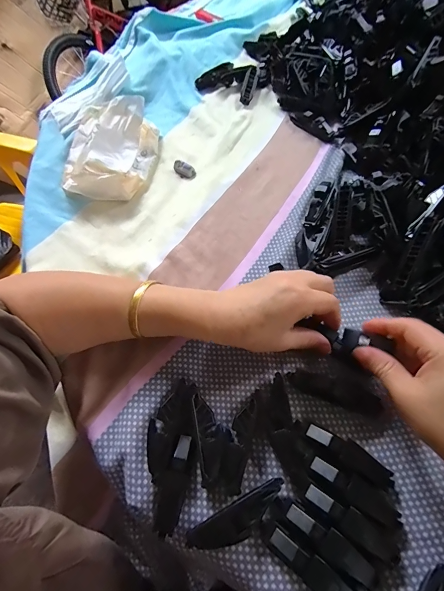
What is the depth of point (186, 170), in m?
0.418
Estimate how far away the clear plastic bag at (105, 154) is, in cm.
42.2
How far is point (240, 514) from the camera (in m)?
0.229
